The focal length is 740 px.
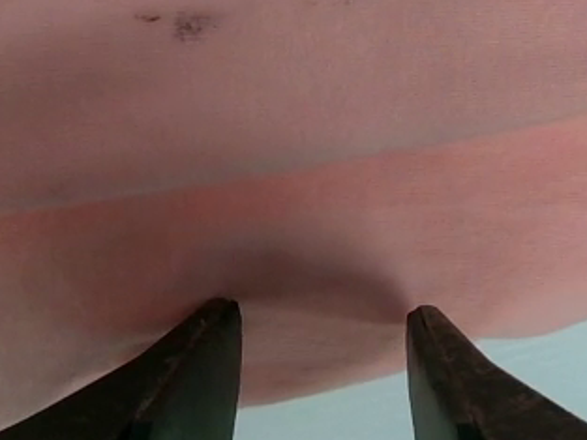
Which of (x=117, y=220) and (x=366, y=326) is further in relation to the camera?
(x=366, y=326)

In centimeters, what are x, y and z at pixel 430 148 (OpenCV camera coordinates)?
(2.8, -1.4, 14.7)

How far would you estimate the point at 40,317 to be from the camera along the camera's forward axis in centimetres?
14.0

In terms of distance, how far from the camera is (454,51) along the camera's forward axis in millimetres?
130

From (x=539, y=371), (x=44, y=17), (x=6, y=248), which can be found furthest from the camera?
(x=539, y=371)

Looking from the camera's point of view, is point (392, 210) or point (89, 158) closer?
point (89, 158)

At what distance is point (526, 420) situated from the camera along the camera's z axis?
81mm

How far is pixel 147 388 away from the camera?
0.315 feet

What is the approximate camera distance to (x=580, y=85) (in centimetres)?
14.1

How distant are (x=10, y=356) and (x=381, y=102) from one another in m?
0.084

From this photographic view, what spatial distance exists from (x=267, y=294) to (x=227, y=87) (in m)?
0.049

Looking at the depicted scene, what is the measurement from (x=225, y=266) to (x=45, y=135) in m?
0.044

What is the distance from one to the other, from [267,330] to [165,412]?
0.070 metres

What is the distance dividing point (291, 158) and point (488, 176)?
0.047 m

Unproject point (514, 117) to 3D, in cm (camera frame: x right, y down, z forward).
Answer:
(4.4, -2.0, 14.2)

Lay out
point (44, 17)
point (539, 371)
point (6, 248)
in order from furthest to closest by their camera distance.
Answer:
point (539, 371) → point (6, 248) → point (44, 17)

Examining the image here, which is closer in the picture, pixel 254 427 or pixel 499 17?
pixel 499 17

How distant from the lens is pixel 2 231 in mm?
132

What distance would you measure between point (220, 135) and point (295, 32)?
0.072 ft

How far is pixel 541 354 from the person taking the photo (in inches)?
7.78

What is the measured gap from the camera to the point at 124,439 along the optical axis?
0.080m

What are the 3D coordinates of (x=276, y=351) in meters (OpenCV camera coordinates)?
(-0.003, 0.029, 0.163)

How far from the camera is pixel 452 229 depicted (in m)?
0.158
